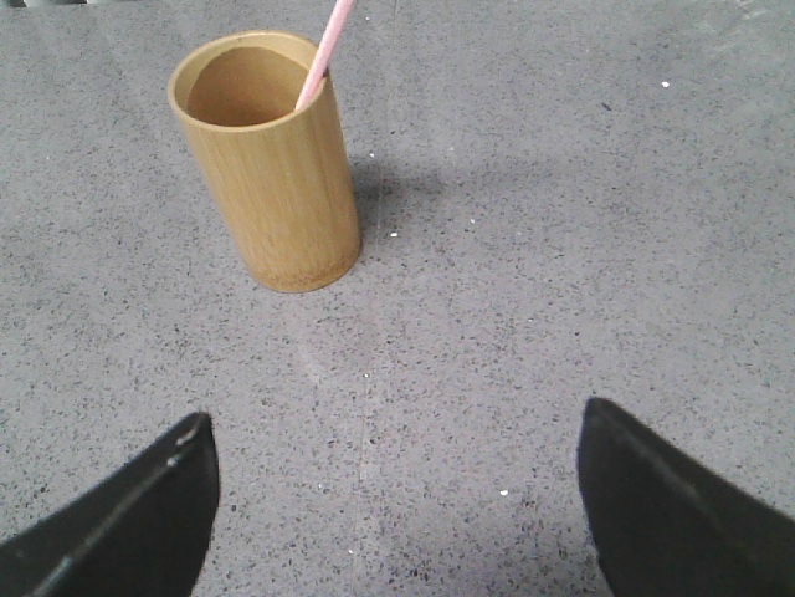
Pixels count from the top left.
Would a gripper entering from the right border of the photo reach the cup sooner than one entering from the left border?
no
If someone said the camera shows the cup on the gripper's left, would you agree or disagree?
agree
